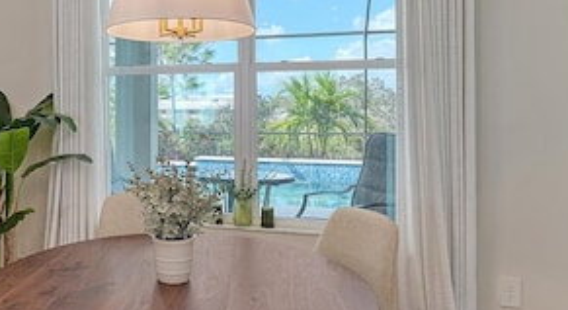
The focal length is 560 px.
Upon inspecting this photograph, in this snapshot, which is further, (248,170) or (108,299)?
(248,170)

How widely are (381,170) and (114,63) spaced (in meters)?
1.57

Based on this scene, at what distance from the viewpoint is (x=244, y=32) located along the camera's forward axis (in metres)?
1.78

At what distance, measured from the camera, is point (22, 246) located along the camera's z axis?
3142mm

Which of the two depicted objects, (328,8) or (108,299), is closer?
(108,299)

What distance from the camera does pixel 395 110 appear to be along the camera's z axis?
2832 mm

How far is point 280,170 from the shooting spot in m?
3.01

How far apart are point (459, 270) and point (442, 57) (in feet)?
3.10

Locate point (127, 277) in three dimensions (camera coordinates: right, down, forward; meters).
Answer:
(-0.48, 0.37, 1.68)

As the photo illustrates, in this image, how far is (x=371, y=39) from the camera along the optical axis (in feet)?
9.45

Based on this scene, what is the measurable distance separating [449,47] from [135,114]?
167 cm

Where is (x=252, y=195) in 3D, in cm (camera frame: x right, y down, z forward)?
(-18, 21, 297)

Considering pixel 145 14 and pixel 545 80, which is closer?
pixel 145 14

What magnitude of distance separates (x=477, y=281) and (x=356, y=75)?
1.10 m

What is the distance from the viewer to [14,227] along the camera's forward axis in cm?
286

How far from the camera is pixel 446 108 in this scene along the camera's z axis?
2.65 m

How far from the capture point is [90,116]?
2933 millimetres

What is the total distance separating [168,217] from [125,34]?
62 cm

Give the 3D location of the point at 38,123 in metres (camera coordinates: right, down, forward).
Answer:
(-1.31, -0.16, 2.82)

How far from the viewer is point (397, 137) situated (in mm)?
2746

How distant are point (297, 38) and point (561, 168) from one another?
1319mm
